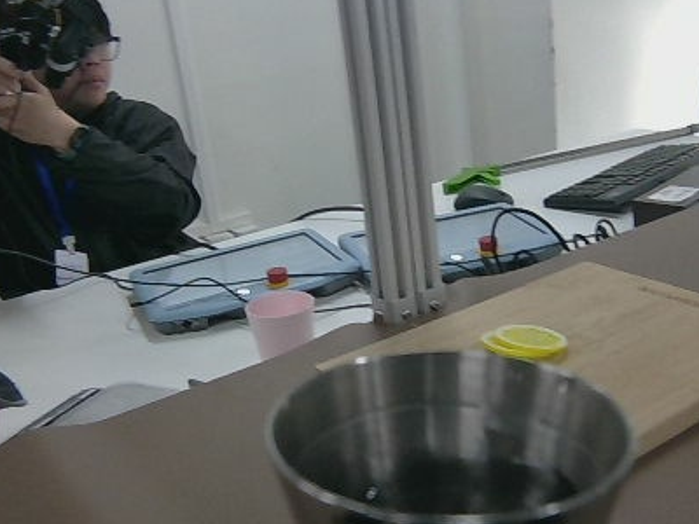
How much extra depth does the spot at (491, 21) have over the spot at (32, 114)? Round it. By about 5 ft.
At what distance from the camera does the spot at (352, 27) appear? Round it. 2 ft.
Compute the depth of the spot at (278, 240) in camera coordinates. Round it. I'd estimate 4 ft.
